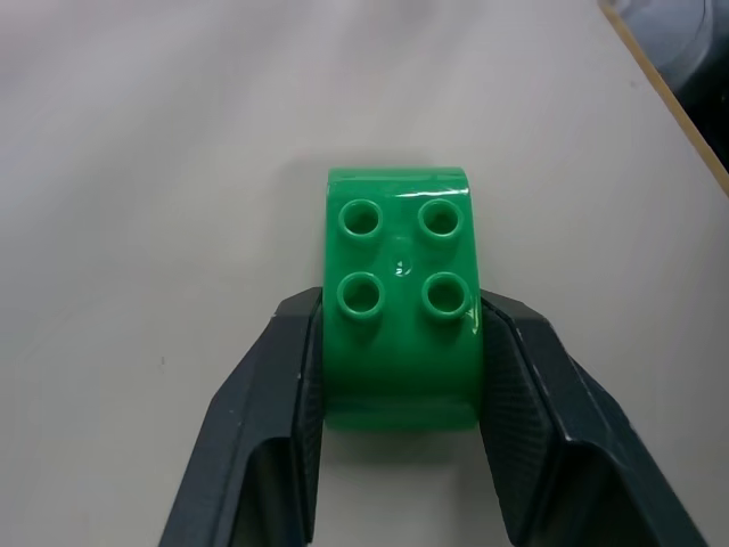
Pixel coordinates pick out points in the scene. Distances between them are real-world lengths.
Pixel 314,320 to pixel 390,55, how far?
=> 10.2 cm
Measure pixel 461,40 to pixel 393,522, straight line.
=> 13.9 cm
Which object, pixel 490,449 or pixel 390,55, has more distance to the camera?
=> pixel 390,55
Would you say pixel 461,40 sits under 9.3 cm away from the camera?
=> no
For my depth test, please say which of pixel 455,385 and pixel 396,124 is the farther object.
=> pixel 396,124
Estimate how far from the lens pixel 393,522 is.
=> 8.3 cm
Please estimate how far pixel 455,385 lies from pixel 490,449.
=> 1.4 cm
